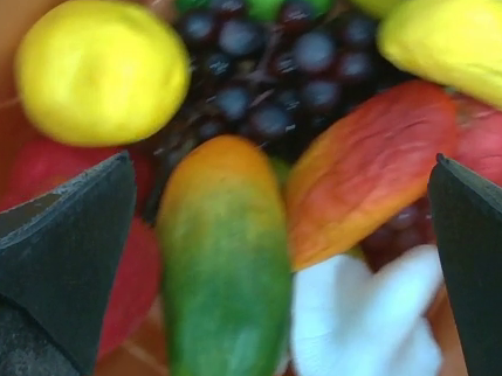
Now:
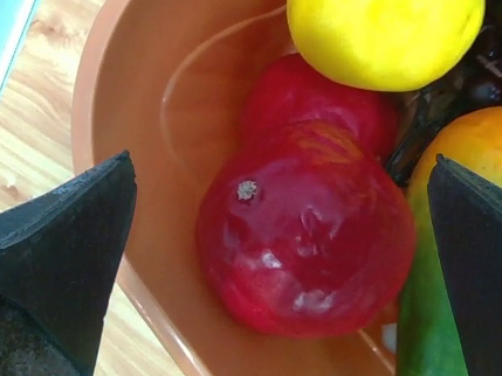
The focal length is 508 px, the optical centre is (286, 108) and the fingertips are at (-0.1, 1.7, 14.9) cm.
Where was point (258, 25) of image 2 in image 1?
[4, 111]
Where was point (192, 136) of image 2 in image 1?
out of view
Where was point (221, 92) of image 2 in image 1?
out of view
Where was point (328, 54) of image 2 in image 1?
[60, 122]
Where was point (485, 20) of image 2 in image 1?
[194, 73]
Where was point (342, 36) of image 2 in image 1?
[66, 105]
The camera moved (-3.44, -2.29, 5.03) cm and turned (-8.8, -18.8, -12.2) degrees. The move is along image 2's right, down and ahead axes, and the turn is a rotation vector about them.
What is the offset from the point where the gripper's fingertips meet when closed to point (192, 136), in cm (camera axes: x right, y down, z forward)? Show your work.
Same point in image 1: out of view, so can't triangulate
Depth by eye: about 20.9 cm
Right of the camera = (x - centre x) * depth / focal length = (192 - 286) * 20.9 / 508 = -3.9 cm
Down from the camera = (y - centre y) * depth / focal length = (136 - 108) * 20.9 / 508 = 1.2 cm
From the fingertips = (right, down, depth) - fingertips = (-3.9, 1.2, 20.9) - (-0.1, 1.7, 14.9) = (-3.8, -0.5, 6.0) cm
Is that point where the fingertips would close? no
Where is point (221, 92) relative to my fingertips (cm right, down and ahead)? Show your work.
Same point in image 1: out of view, so can't triangulate
Depth by eye: about 22.8 cm
Right of the camera = (x - centre x) * depth / focal length = (221 - 286) * 22.8 / 508 = -2.9 cm
Down from the camera = (y - centre y) * depth / focal length = (92 - 108) * 22.8 / 508 = -0.7 cm
From the fingertips = (right, down, depth) - fingertips = (-2.9, -0.7, 22.8) - (-0.1, 1.7, 14.9) = (-2.8, -2.4, 7.9) cm
Is that point where the fingertips would close? no
